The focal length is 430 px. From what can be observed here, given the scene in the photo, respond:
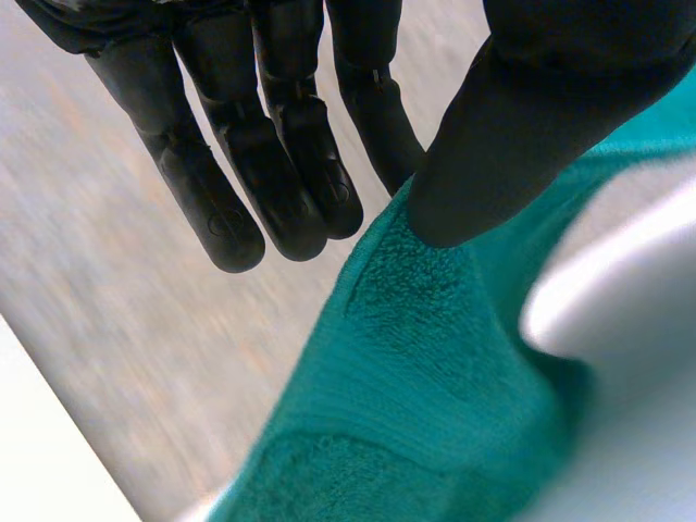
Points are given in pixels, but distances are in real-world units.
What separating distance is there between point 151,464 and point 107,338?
0.655 feet

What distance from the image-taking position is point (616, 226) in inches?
28.80

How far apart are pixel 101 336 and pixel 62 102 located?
0.341 metres

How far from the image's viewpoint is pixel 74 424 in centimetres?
61.3

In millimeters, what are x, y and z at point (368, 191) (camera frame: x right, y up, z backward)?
(30, 114, -672)

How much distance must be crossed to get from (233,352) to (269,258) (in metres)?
0.153

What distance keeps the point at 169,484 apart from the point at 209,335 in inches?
9.11

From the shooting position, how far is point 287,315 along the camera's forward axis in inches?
25.82

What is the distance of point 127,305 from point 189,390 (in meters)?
0.156

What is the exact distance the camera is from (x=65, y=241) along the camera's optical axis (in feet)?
1.995

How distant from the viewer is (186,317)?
24.98 inches

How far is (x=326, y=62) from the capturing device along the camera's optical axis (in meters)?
0.660

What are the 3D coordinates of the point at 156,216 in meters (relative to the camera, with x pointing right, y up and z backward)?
(-0.284, 0.070, -0.626)

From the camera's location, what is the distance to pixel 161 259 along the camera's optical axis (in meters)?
0.628

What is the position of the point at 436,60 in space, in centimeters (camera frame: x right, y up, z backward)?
(14.1, 33.0, -68.5)

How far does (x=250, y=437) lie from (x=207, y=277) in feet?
0.829

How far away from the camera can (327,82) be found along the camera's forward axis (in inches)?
26.02

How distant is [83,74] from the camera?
2.001 feet
